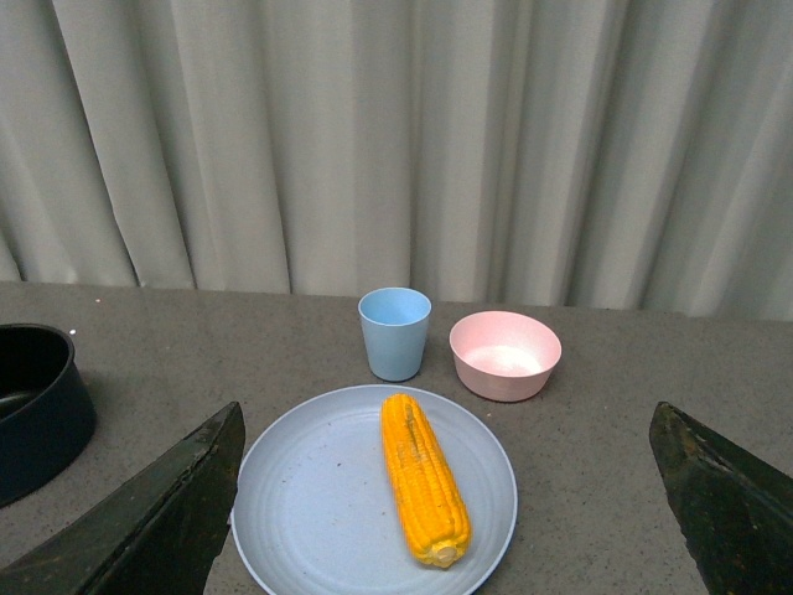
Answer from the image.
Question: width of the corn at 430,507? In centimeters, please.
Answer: To grasp the corn at 430,507, the gripper must open about 4.7 cm.

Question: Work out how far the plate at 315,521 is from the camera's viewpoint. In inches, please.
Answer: The range from the camera to the plate at 315,521 is 15.5 in.

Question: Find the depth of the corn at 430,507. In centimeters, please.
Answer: In camera coordinates, the corn at 430,507 has a depth of 34.8 cm.

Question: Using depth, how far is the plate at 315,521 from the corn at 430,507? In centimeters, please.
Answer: The real-world distance between the plate at 315,521 and the corn at 430,507 is approximately 10.5 cm.

